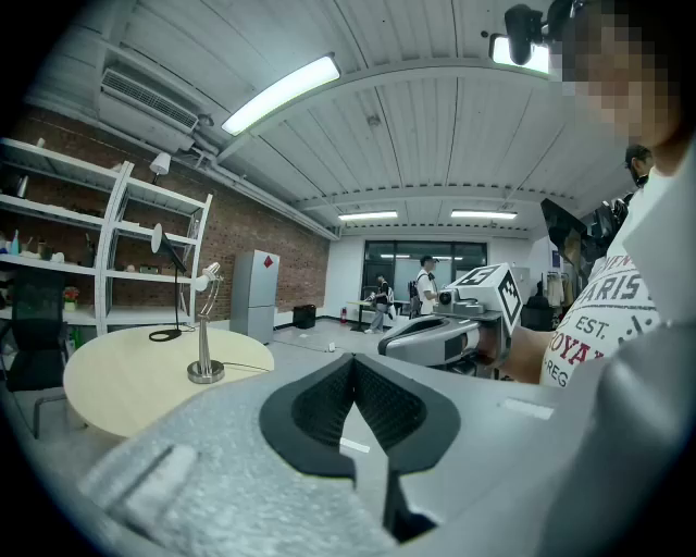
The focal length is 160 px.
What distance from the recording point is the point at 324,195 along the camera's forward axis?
2986 millimetres

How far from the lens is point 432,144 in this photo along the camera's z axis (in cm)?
145.0

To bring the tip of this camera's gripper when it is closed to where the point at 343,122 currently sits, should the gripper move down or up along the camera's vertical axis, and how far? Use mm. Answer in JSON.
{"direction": "up", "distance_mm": 1652}

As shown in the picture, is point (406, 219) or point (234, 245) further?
point (406, 219)

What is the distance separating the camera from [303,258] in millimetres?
3990

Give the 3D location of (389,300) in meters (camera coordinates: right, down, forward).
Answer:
(0.897, 0.548, 3.388)

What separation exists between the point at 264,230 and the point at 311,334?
225.7cm

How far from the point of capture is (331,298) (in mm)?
4876

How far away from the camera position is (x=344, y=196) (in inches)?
113.04

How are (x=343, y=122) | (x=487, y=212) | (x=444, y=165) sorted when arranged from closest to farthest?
(x=343, y=122)
(x=444, y=165)
(x=487, y=212)

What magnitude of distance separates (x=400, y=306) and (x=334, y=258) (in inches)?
94.38

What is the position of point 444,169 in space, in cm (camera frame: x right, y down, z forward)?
(131.4, -143.9, 181.6)

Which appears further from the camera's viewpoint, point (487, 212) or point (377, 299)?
point (377, 299)

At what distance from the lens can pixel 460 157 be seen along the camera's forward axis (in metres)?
1.518

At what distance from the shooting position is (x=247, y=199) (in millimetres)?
2431

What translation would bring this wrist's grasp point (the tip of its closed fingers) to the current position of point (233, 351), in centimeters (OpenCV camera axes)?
(-58.9, 34.0, 58.4)

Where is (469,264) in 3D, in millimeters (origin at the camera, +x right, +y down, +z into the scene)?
(3240, -267, 3790)

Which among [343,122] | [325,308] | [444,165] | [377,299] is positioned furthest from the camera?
[325,308]

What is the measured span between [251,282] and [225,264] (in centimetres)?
61.5

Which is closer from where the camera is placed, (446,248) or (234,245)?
(234,245)

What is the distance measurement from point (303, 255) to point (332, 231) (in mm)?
1307

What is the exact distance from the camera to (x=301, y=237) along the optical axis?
152.53 inches

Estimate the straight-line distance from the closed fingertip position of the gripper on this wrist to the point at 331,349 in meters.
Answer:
2.638

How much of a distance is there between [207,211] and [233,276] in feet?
3.769

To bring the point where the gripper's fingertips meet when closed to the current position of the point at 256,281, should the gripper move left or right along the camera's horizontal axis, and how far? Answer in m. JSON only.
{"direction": "left", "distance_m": 1.301}

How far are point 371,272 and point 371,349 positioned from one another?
2.482 meters

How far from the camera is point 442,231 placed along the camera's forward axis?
3784 mm
